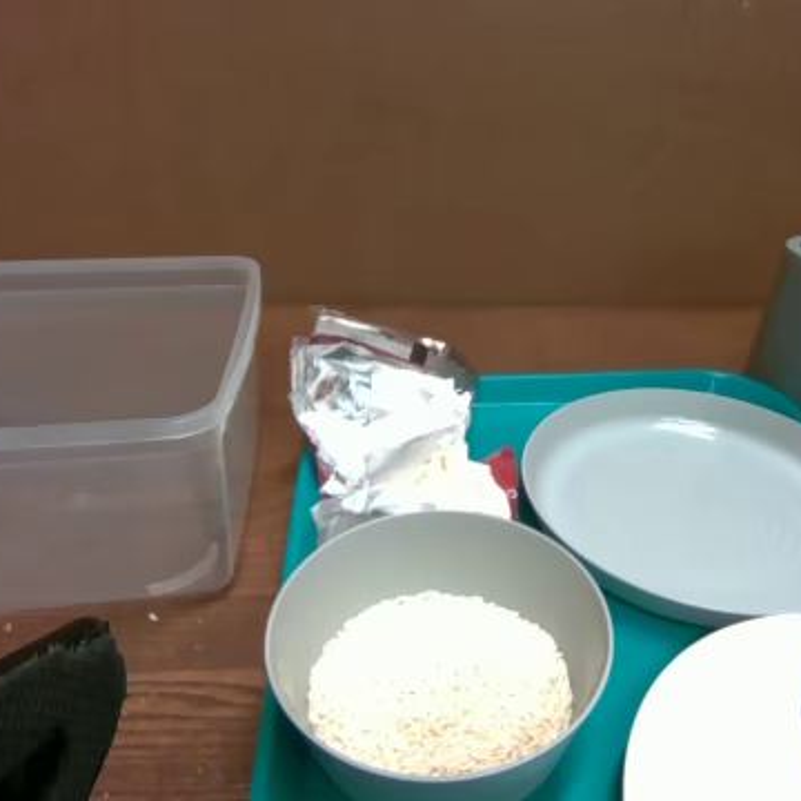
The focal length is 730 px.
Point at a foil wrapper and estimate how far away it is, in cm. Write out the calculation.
Position in the image: (383, 386)
Edges: (302, 427), (470, 406)
Size in the image = √((470 − 302)² + (427 − 406)²) = 169 px
True size ≈ 8.9 cm
Depth = focal length × true size / size in the image = 730 × 8.9 / 169 = 38.4 cm
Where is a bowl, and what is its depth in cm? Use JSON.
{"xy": [448, 552], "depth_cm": 30.3}
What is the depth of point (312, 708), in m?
0.26
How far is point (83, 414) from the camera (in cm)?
43.4
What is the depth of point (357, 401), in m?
0.38
